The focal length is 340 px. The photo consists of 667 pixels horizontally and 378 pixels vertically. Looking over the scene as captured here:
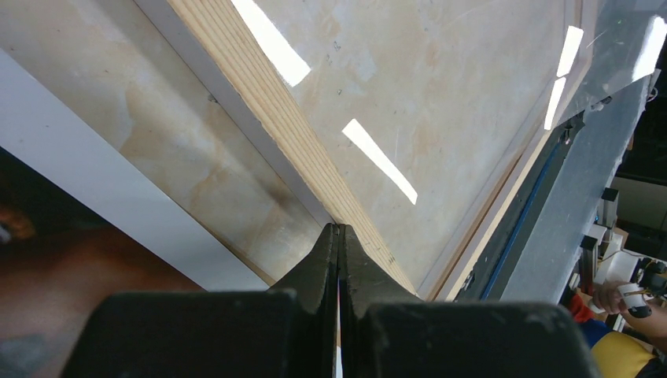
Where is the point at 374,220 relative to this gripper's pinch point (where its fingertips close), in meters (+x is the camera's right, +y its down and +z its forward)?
(0.020, -0.001, 0.050)

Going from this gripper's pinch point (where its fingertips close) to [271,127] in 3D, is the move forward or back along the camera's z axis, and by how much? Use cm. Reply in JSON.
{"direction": "back", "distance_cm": 3.7}

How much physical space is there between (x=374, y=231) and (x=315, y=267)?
0.075 m

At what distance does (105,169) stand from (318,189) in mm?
70

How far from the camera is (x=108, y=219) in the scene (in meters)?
0.099

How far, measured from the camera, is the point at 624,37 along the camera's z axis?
15.39 inches

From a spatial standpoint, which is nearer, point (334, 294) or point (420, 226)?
point (334, 294)

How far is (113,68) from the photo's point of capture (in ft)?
0.307

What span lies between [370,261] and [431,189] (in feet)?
0.488

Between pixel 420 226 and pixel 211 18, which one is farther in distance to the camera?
pixel 420 226

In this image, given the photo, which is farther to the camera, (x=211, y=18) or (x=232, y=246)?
(x=232, y=246)

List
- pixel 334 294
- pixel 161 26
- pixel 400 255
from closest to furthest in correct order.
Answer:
pixel 334 294 < pixel 161 26 < pixel 400 255

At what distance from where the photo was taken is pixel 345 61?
152 mm

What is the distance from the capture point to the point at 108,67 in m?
0.093

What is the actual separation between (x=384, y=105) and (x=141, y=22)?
0.115 meters

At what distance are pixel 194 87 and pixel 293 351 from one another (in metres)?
0.100

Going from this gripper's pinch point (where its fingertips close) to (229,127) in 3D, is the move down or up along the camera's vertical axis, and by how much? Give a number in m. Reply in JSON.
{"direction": "up", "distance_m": 0.041}

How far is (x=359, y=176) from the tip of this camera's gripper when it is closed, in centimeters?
4.1

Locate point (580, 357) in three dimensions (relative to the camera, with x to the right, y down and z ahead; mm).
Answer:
(21, 15, 29)

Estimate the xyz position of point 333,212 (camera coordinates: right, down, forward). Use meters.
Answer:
(-0.002, 0.010, 0.141)

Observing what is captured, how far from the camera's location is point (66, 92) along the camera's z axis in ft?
0.289

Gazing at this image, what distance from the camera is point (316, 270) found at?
92 mm

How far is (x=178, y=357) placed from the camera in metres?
0.029

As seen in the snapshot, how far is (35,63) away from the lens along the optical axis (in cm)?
8.3

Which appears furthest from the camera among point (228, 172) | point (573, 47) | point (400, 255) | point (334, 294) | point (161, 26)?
point (573, 47)

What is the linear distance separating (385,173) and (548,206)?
368 mm

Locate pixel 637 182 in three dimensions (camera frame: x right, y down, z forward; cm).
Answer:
(235.3, -5.3, 264.8)
